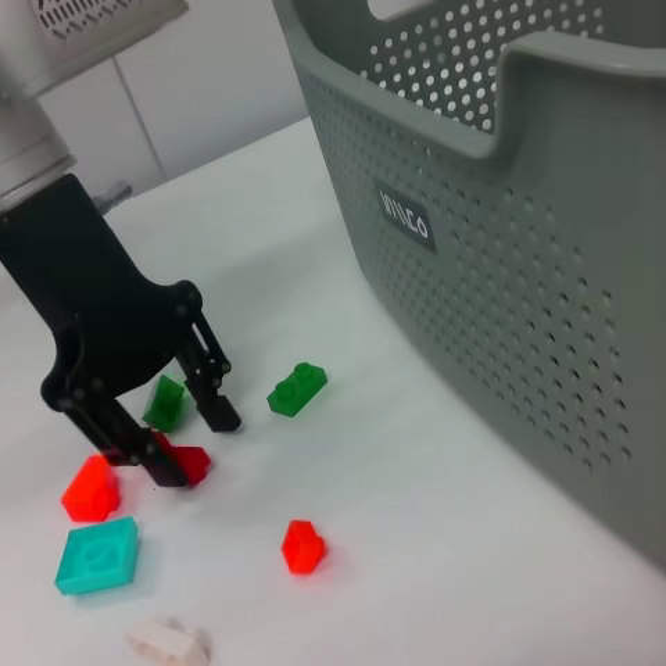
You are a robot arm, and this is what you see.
Operator: If a bug swapped left and right in a detector, which object would it wrongly call the left one, the small green block @ <305, 382> or the blue block @ <99, 561>?
Robot: The small green block.
Operator: A puck slides from the red block @ <89, 500> horizontally toward the left border of the image. Will it go over the image's central vertical line?
Robot: No.
Operator: Suppose a calibration error shifted a marker from the small green block @ <305, 382> to the red block @ <89, 500>. In which direction is the shift, left or right?
Robot: Left.
